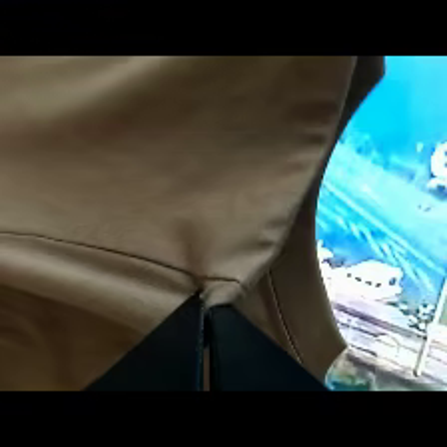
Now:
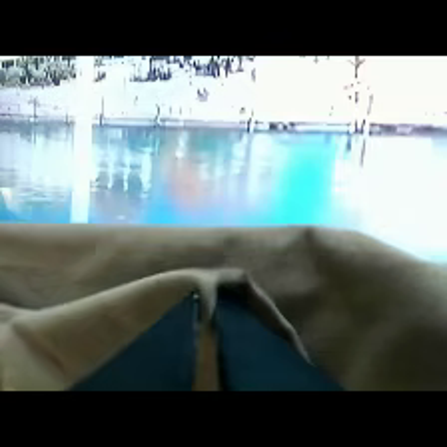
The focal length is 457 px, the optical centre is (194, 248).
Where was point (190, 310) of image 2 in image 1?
on the gripper
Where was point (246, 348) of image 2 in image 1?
on the gripper
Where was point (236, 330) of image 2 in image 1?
on the gripper
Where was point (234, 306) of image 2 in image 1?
on the gripper
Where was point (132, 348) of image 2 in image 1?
on the gripper
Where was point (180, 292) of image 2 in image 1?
moved
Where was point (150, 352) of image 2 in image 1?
on the gripper
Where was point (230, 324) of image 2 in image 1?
on the gripper
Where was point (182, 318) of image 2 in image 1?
on the gripper
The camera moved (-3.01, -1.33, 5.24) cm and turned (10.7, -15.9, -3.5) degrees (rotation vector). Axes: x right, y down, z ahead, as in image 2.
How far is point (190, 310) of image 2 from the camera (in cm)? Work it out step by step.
Same point in image 1: it moves with the camera, so can't triangulate
Estimated depth ≈ 14.6 cm
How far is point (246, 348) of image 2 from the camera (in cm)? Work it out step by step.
Same point in image 1: it moves with the camera, so can't triangulate
Estimated depth ≈ 12.0 cm
